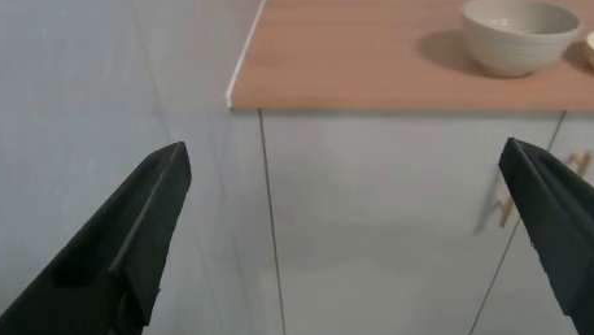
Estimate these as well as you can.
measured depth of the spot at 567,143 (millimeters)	530
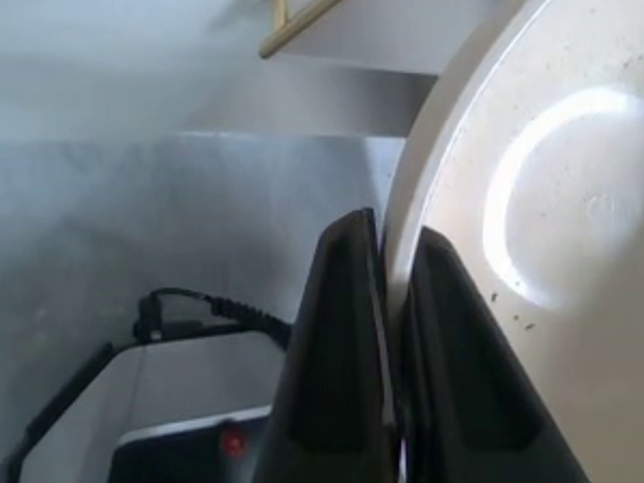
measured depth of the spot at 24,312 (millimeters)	845
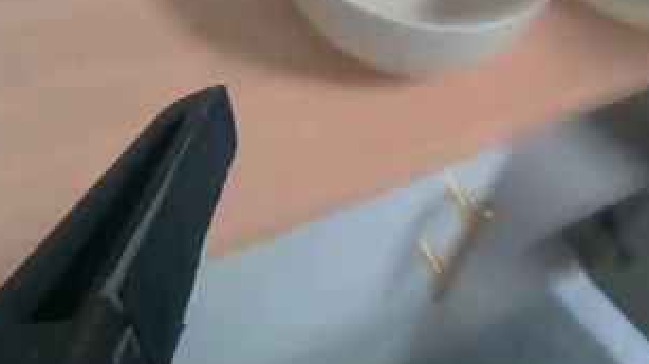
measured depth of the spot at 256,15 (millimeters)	351
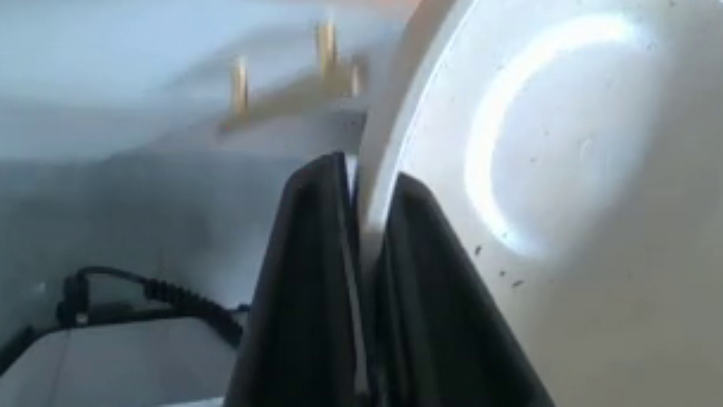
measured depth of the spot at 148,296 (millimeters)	858
